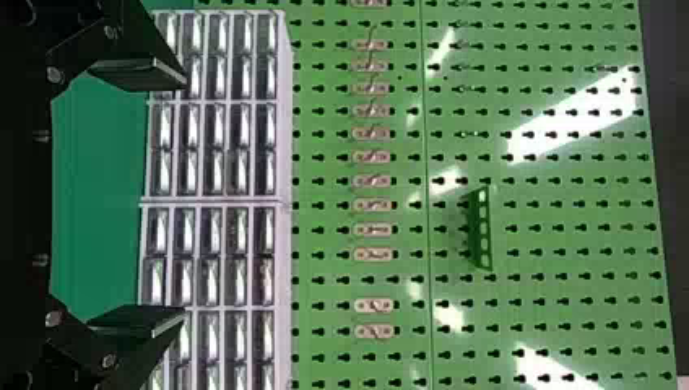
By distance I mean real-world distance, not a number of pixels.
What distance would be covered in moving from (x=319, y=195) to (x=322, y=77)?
25.3 cm

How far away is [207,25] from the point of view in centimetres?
58.5

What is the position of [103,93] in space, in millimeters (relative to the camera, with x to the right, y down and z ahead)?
(-326, -141, 466)

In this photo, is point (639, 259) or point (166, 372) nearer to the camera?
point (166, 372)

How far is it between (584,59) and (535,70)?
0.12 meters

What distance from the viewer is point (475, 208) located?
703mm

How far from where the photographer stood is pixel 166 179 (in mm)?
554

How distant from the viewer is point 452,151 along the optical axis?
731 millimetres

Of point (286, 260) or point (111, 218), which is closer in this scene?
point (111, 218)

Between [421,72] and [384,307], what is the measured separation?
1.627 ft

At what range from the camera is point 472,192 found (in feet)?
2.35

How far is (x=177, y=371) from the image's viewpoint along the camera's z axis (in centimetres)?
52.6

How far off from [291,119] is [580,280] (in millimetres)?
671

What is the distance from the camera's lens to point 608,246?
0.72 m

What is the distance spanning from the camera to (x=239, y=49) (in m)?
0.58

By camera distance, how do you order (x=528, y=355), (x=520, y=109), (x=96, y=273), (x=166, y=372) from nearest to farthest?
(x=96, y=273), (x=166, y=372), (x=528, y=355), (x=520, y=109)

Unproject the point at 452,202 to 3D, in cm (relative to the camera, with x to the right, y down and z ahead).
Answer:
(21.8, 0.8, 71.8)

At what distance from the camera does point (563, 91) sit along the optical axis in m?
0.75

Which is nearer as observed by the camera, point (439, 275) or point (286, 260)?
point (286, 260)

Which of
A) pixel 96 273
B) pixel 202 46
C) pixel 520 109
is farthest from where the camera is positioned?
pixel 520 109

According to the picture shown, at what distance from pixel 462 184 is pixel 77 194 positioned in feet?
2.15

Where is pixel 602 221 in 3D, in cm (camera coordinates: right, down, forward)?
(53.1, 4.9, 72.1)

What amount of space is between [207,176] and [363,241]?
1.042 ft
